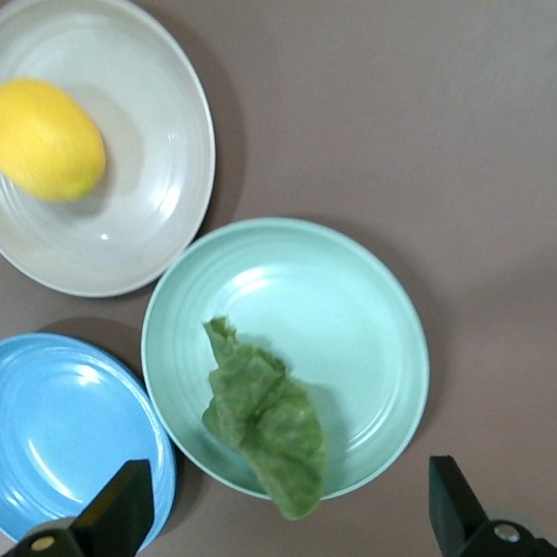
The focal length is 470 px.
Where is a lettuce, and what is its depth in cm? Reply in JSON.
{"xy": [262, 413], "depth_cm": 32.1}
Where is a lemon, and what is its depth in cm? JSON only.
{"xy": [41, 140], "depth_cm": 27.8}
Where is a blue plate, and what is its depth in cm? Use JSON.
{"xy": [51, 413], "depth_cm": 38.3}
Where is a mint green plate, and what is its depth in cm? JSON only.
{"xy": [302, 291], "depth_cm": 31.9}
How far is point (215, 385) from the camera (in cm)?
32.0
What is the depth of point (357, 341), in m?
0.32
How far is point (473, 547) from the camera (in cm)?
10.0
